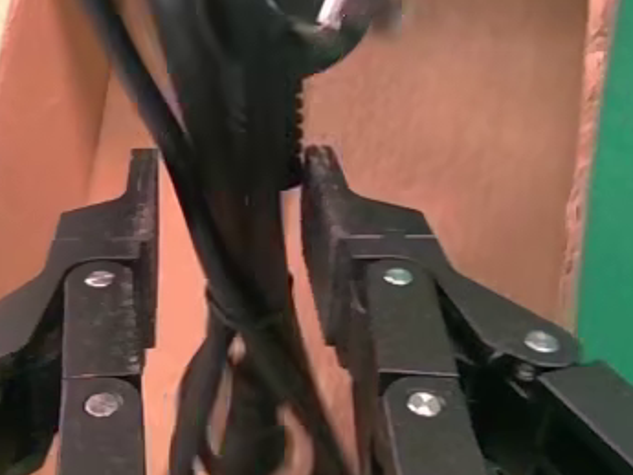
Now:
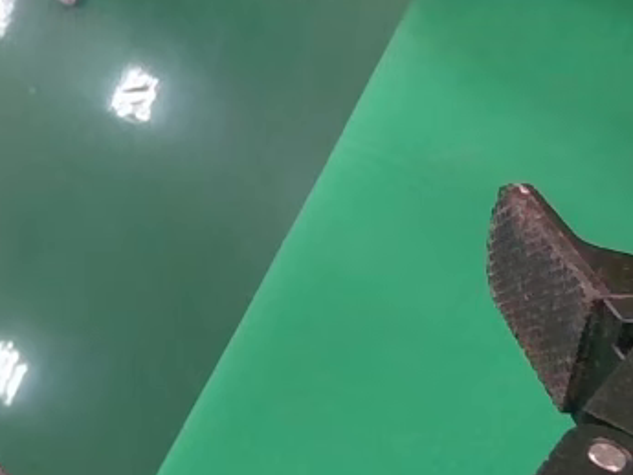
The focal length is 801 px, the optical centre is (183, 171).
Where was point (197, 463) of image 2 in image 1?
out of view
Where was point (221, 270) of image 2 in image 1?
out of view
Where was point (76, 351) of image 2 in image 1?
out of view
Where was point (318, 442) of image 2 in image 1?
out of view
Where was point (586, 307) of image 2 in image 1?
on the gripper
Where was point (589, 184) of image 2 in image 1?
out of view
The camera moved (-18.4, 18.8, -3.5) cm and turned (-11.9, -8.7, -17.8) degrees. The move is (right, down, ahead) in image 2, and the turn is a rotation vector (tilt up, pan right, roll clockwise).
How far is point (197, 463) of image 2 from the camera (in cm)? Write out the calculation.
Same point in image 1: out of view, so can't triangulate
Estimated depth ≈ 42.2 cm
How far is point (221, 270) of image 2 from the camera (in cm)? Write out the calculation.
Same point in image 1: out of view, so can't triangulate
Estimated depth ≈ 130.0 cm
